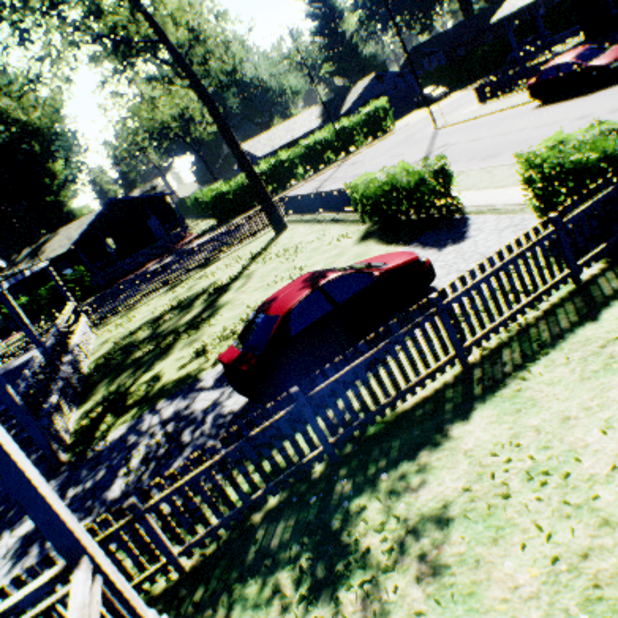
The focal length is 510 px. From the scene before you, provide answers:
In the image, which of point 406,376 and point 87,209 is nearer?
point 406,376

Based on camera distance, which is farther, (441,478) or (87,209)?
(87,209)

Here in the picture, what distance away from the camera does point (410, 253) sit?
35.7 feet

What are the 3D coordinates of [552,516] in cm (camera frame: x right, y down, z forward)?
(237, 200, 499)

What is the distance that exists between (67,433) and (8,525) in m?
3.30

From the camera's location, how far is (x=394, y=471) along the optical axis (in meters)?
6.63

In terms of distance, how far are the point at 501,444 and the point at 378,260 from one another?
18.8ft

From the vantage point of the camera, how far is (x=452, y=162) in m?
22.1

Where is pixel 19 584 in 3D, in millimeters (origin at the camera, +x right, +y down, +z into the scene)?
(-3491, 3310, 6251)

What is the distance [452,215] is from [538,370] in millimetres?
8456

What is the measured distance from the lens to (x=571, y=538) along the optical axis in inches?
186

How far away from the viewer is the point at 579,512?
491 cm

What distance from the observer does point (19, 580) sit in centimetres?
625

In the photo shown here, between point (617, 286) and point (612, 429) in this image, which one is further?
point (617, 286)

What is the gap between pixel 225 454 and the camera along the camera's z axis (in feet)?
22.4

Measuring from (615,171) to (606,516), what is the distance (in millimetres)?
6118

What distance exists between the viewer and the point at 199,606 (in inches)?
245

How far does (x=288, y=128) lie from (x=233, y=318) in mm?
51630

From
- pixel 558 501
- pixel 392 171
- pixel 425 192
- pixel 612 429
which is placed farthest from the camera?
pixel 392 171

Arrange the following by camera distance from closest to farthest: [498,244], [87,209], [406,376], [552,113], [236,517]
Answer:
1. [236,517]
2. [406,376]
3. [498,244]
4. [552,113]
5. [87,209]

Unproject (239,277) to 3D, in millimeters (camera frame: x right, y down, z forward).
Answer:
(-3000, -1414, 21923)

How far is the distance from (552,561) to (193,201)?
73401 millimetres

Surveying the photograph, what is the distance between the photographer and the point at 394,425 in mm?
7477
